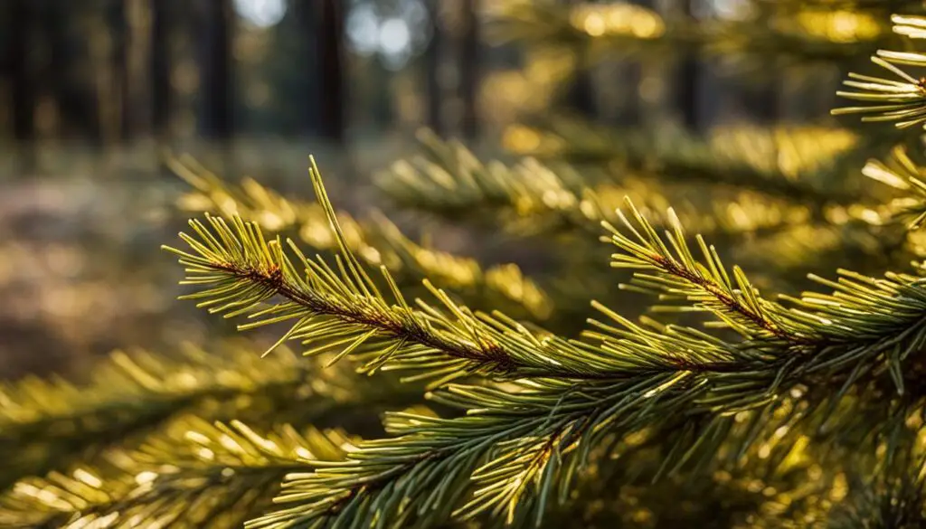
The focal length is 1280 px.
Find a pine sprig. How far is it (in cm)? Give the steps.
Pixel: (363, 308)
Edge pixels: (170, 250), (604, 375)
Size in the image = √((604 − 170)² + (375 − 250)²) = 452 px
Physical size ≈ 14.0 cm
Distance = focal length × physical size ÷ size in the image = 1280 × 14.0 ÷ 452 = 39.6 cm
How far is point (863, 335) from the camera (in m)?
0.39
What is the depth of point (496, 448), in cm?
39.6
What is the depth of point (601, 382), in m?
0.40
